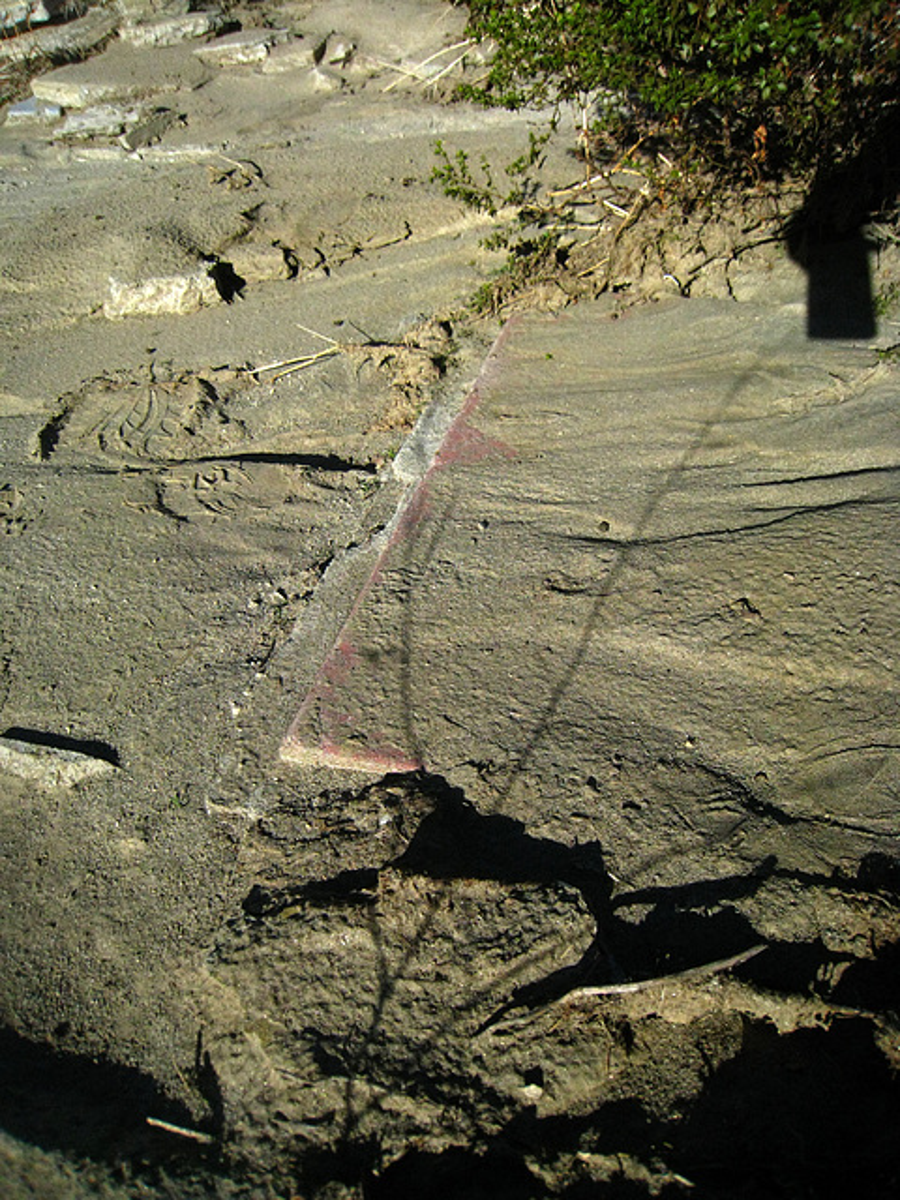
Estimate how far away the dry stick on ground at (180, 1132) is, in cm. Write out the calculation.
Edge pixels: (145, 1121), (214, 1142)
Real size ≈ 14.5 cm
Size in pixels = √((214 - 145)² + (1142 - 1121)²) = 72 px
Focal length ≈ 830 px
Distance from the camera = focal length · real size / size in pixels = 830 · 14.5 / 72 = 167.2 cm
